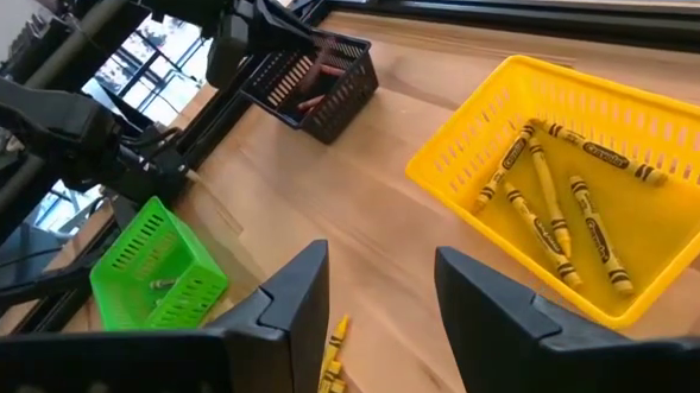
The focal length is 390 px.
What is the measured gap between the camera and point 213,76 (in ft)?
1.040

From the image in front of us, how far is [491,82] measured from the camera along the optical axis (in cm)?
26.2

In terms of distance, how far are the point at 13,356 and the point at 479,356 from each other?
0.074m

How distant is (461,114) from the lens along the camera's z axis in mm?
263

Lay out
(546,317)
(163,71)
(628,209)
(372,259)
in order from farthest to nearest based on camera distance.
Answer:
1. (163,71)
2. (372,259)
3. (628,209)
4. (546,317)

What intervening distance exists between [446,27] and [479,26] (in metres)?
0.039

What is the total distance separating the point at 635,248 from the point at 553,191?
0.182 ft

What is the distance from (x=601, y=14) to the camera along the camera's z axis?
0.964ft

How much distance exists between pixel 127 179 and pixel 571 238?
1.608ft

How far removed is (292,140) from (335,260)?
17.8 centimetres

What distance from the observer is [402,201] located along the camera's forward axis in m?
0.325

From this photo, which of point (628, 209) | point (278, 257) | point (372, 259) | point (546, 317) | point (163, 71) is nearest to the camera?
point (546, 317)

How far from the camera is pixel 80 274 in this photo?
50.6cm

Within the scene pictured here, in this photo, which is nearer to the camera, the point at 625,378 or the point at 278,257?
the point at 625,378

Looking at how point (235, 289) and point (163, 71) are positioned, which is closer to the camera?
point (235, 289)

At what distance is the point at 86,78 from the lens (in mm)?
773

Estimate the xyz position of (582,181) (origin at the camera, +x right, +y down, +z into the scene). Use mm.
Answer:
(149, -10, 243)

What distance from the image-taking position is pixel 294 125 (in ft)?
1.212

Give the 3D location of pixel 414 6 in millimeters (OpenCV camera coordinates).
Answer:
(73, -216, 433)

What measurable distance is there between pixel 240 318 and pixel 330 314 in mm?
256

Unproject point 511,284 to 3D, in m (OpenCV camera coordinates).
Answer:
(0.034, 0.018, 0.079)

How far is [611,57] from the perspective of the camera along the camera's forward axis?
0.937ft

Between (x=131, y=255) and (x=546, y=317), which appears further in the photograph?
(x=131, y=255)
